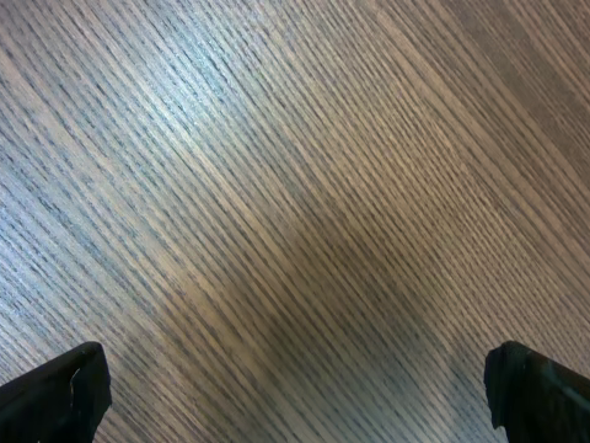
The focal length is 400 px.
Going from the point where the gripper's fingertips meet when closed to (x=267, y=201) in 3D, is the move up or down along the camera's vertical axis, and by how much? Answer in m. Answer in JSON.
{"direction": "up", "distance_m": 0.040}

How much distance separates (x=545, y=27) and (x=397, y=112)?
2.21 inches

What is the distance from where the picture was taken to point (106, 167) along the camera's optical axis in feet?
0.380

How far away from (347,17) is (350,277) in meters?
0.078

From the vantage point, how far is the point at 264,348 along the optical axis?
12.2cm

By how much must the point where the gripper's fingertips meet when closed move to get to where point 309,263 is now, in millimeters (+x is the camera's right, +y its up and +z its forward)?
(3, 21, 27)

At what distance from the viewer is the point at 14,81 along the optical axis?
11.3 centimetres

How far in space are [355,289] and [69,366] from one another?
7.8cm

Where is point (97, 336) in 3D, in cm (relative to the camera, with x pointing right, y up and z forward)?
(-5.8, -3.4, 11.8)

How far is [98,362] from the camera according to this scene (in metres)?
0.093

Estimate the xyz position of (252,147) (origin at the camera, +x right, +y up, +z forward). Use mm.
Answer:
(-12, 22, 119)

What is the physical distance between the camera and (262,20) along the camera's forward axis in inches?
4.61

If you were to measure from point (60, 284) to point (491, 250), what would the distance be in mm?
132

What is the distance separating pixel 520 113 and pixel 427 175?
37 mm

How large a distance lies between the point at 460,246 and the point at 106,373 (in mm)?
106

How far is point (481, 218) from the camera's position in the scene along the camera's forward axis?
0.126 metres

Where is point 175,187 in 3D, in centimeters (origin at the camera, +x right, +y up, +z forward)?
(-3.5, 1.0, 11.8)

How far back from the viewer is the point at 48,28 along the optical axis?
113 mm

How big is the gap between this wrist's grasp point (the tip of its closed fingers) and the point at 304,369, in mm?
31

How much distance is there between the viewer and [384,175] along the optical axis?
122 mm

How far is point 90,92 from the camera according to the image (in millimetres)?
114

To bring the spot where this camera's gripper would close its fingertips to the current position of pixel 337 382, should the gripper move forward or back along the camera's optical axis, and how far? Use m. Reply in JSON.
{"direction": "forward", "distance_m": 0.030}
